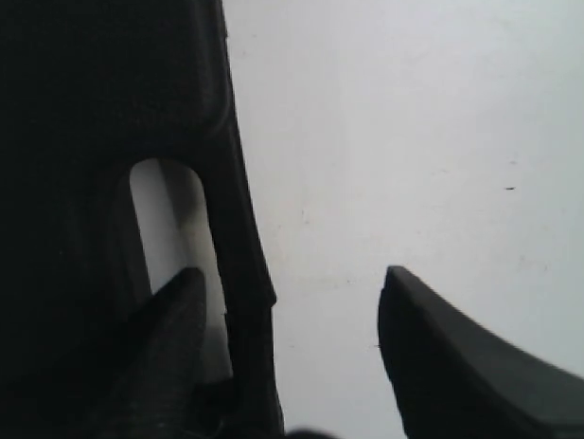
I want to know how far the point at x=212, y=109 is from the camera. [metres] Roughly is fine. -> 0.11 m
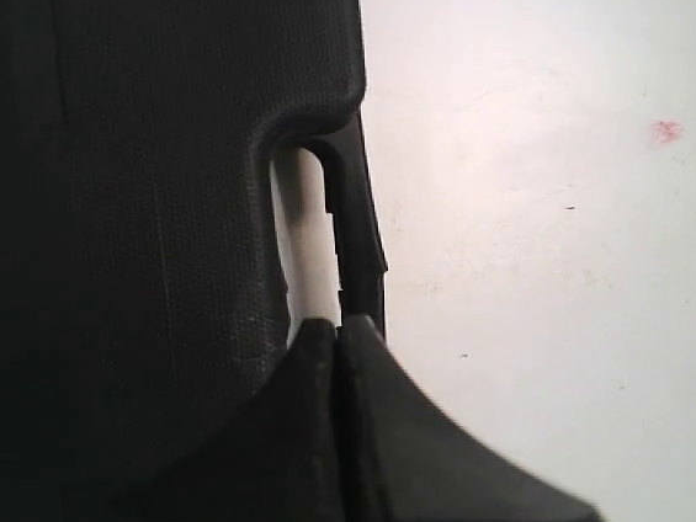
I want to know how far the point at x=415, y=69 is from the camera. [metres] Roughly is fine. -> 0.27 m
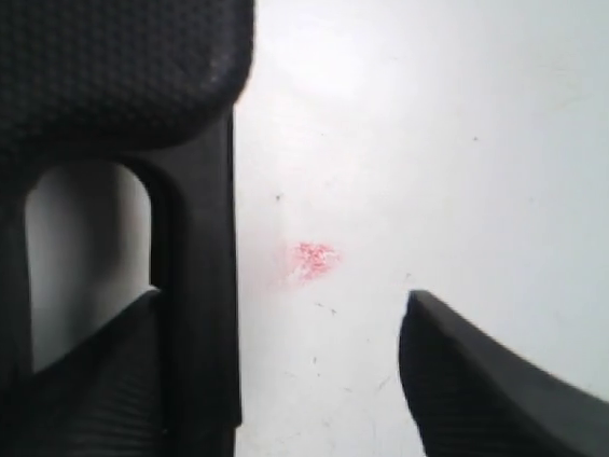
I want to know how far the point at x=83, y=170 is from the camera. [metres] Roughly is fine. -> 0.13 m
